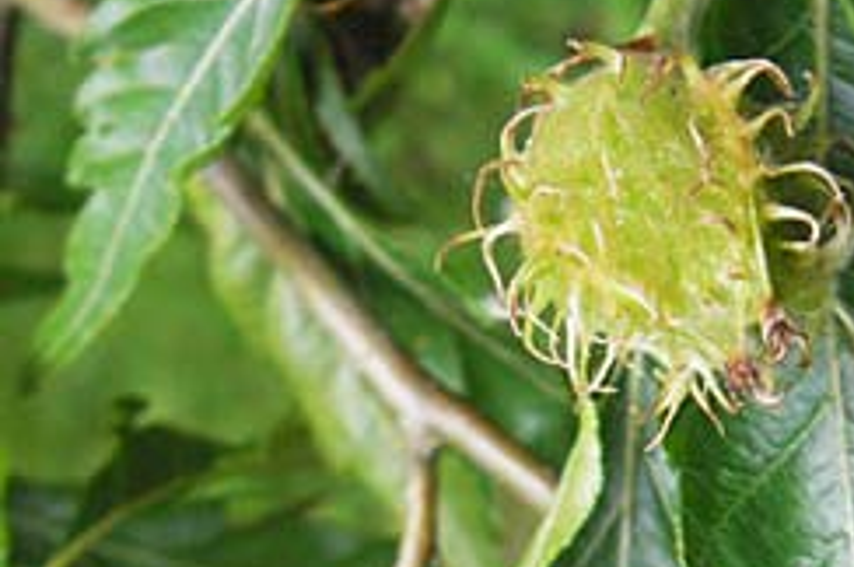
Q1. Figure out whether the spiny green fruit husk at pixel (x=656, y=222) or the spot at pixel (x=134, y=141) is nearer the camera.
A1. the spiny green fruit husk at pixel (x=656, y=222)

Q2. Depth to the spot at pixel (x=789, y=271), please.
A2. approximately 21.2cm

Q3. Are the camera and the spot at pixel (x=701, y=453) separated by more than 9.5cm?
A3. yes

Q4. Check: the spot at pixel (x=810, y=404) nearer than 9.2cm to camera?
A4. no

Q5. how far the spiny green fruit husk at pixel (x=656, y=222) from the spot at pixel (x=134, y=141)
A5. approximately 4.8cm

